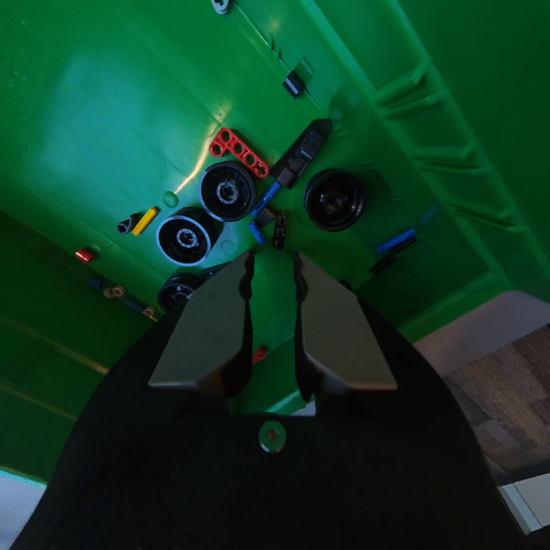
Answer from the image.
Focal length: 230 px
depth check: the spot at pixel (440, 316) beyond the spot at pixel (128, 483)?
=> yep
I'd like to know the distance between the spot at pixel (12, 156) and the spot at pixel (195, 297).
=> approximately 14.5 cm
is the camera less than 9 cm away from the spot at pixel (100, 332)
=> nope
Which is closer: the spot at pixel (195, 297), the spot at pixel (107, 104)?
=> the spot at pixel (195, 297)
